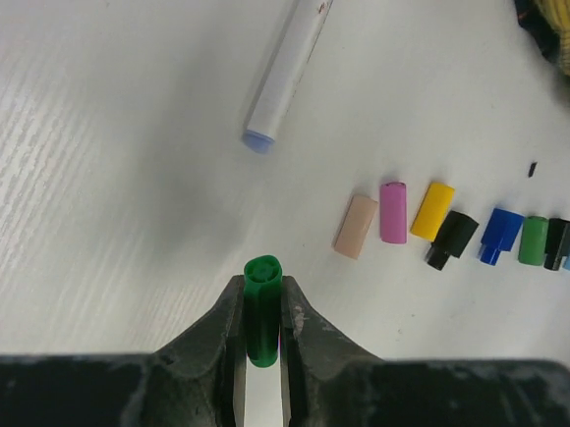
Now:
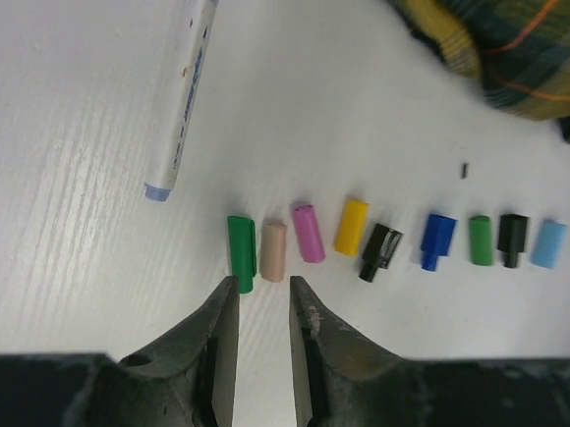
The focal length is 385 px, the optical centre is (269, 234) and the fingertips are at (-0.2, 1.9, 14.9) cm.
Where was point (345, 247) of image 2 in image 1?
[424, 231]
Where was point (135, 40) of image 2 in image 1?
out of view
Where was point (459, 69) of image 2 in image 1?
out of view
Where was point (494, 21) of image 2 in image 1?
out of view
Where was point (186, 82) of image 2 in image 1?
[319, 20]
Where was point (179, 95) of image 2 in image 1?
[310, 35]
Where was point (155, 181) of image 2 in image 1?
[267, 129]
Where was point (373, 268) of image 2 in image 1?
[445, 256]
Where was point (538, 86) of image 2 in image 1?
out of view
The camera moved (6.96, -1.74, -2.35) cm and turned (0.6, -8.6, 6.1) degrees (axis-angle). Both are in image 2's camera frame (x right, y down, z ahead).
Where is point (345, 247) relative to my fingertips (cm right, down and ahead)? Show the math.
Same point in image 1: (424, 231)
Lens distortion: small
With the camera's turn undone = (424, 231) rotated by (-0.6, 8.6, -6.1) degrees = (495, 214)
Parallax in x = 495 - 345 = 150 px
Pixels from centre = 495 - 269 = 226 px
Depth = (focal length · move right - pixels from centre · move ahead) / parallax = (385 · 6.96 - 226 · (-2.35)) / 150 = (2679.6 - (-531.1)) / 150 = 3210.7 / 150 = 21.4 cm
Right of the camera = (x - centre x) · depth / focal length = (345 - 269) · 21.4 / 385 = 4.2 cm
Down from the camera = (y - centre y) · depth / focal length = (247 - 234) · 21.4 / 385 = 0.7 cm
Offset = (right, down, depth) - fingertips = (4.2, 0.7, 21.4) - (-0.2, 1.9, 14.9) = (4.4, -1.2, 6.5) cm
Between the fingers? no
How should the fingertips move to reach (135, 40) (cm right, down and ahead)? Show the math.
Same point in image 1: out of view, so can't triangulate
Estimated depth ≈ 17.0 cm
Right of the camera ≈ -6.0 cm
Down from the camera ≈ -8.7 cm
Offset = (right, down, depth) - fingertips = (-6.0, -8.7, 17.0) - (-0.2, 1.9, 14.9) = (-5.8, -10.6, 2.1) cm
Between the fingers? no
